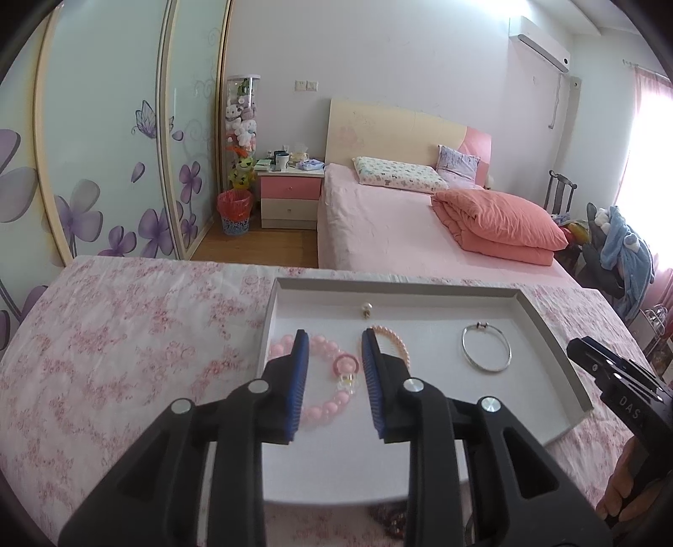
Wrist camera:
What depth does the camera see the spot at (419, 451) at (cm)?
approximately 5.0 cm
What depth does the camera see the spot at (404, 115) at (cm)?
approximately 174.2 cm
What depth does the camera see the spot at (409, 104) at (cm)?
approximately 173.5 cm
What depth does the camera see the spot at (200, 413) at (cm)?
approximately 6.6 cm
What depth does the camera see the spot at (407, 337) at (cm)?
approximately 26.0 cm
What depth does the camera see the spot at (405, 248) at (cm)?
approximately 105.2 cm
